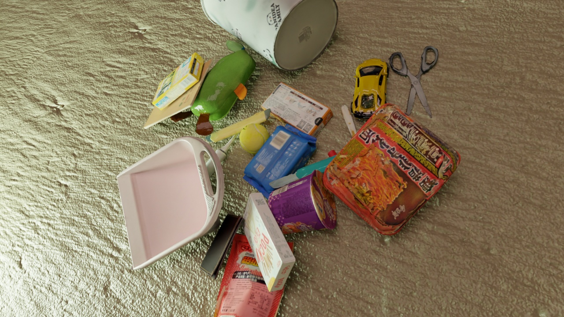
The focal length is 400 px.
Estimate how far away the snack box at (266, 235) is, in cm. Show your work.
Opposite edges: (249, 196), (285, 282)
Physical span ~ 16.6 cm
Span in the image = sqrt((285 - 249)**2 + (282 - 196)**2) = 93 px
Depth = focal length * physical span / span in the image = 400 * 16.6 / 93 = 71.4 cm
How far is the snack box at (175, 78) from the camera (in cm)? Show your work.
Opposite edges: (152, 104), (203, 60)
Physical span ~ 16.1 cm
Span in the image = sqrt((203 - 152)**2 + (104 - 60)**2) = 67 px
Depth = focal length * physical span / span in the image = 400 * 16.1 / 67 = 96.1 cm
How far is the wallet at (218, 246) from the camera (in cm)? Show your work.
Opposite edges: (234, 215), (208, 274)
Physical span ~ 12.6 cm
Span in the image = sqrt((234 - 208)**2 + (274 - 215)**2) = 64 px
Depth = focal length * physical span / span in the image = 400 * 12.6 / 64 = 78.8 cm
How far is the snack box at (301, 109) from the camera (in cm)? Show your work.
Opposite edges: (270, 94), (325, 124)
Physical span ~ 13.9 cm
Span in the image = sqrt((325 - 270)**2 + (124 - 94)**2) = 63 px
Depth = focal length * physical span / span in the image = 400 * 13.9 / 63 = 88.3 cm
